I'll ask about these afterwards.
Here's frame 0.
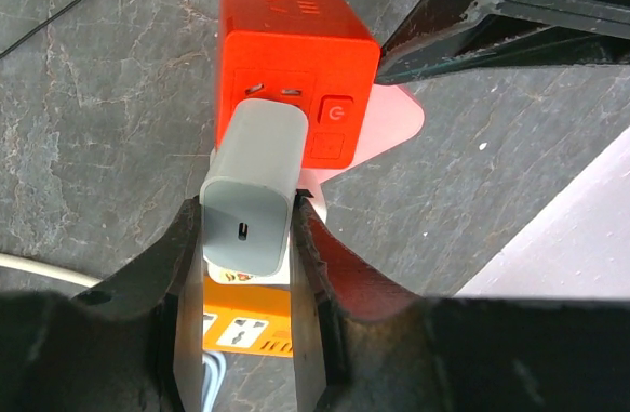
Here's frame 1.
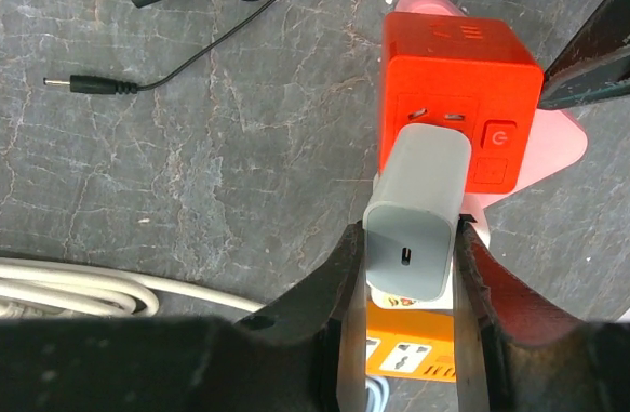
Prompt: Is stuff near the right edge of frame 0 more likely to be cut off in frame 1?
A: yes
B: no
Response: A

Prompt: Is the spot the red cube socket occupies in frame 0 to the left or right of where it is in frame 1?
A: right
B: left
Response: B

